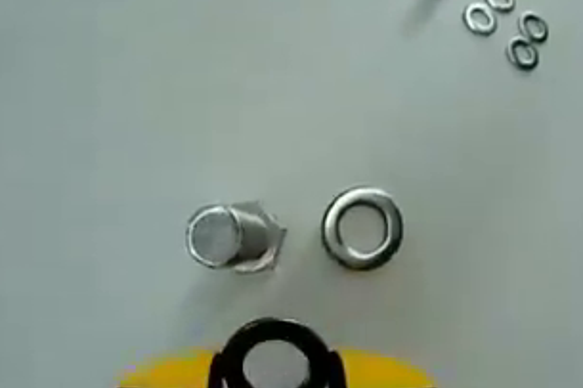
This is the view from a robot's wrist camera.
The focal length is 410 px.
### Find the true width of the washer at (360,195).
4 cm.

